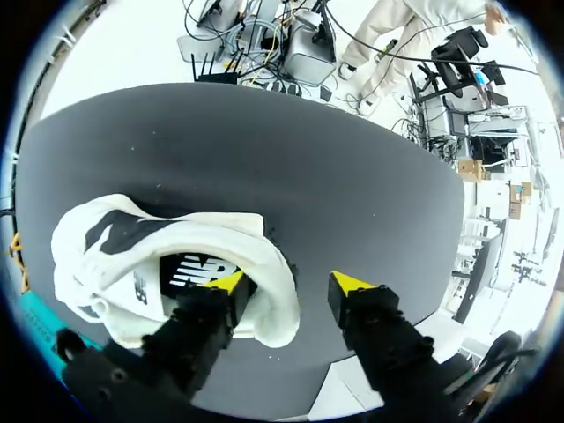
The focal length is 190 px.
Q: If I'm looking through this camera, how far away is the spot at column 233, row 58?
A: That's 66.1 cm.
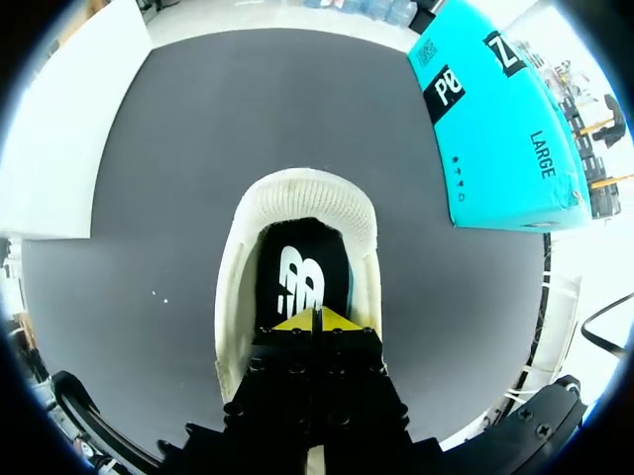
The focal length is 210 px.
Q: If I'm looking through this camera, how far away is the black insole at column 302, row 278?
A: That's 12.0 cm.
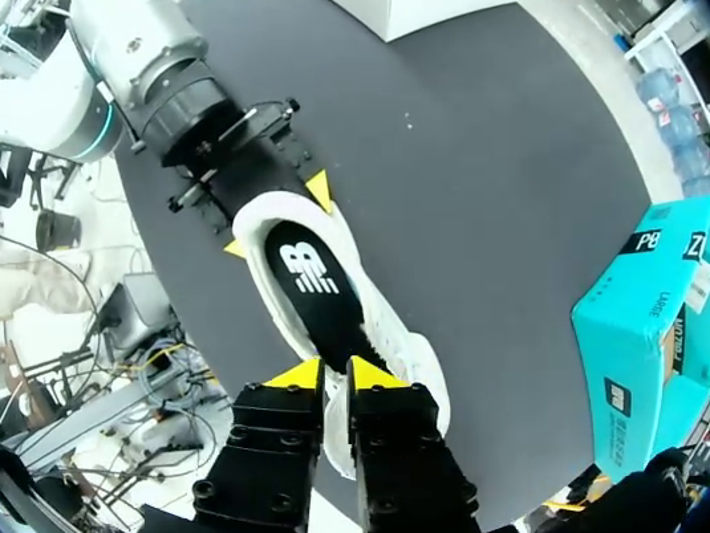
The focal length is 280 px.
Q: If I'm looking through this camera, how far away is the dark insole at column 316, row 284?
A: That's 24.2 cm.
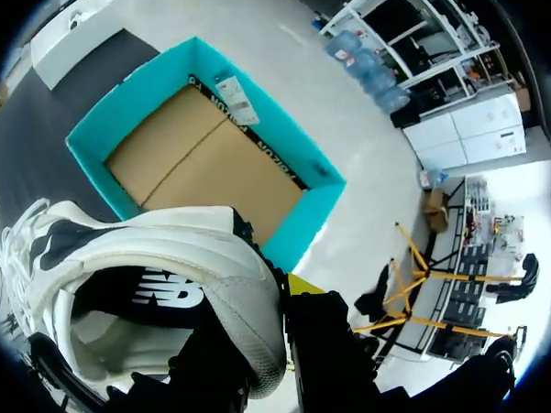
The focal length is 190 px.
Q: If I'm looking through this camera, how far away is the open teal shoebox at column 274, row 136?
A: That's 36.2 cm.
